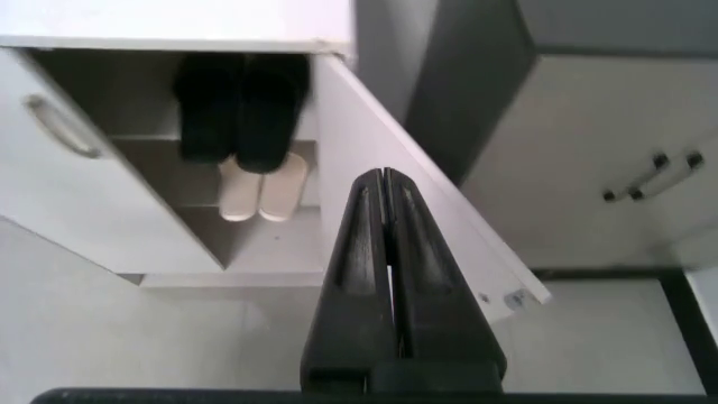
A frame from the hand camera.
1. Of the spot at pixel (297, 279) and the spot at pixel (251, 143), which lies nearer to the camera? Tell me briefly.
The spot at pixel (251, 143) is the nearer one.
2. Estimate depth: the spot at pixel (226, 255). Give it in cm. Tell me briefly.
Depth: 104.3 centimeters.
3. Which is farther away in this picture, the spot at pixel (119, 71) or the spot at pixel (91, 229)? Tell me briefly.
That would be the spot at pixel (91, 229).
4. Estimate the distance that separates the spot at pixel (91, 229) and the spot at pixel (263, 159). Give it in cm. Tell me briefly.
~45.3 centimeters
5. please estimate depth for the spot at pixel (263, 159)
Give it in cm. Tell me briefly.
Around 55.0 centimeters.
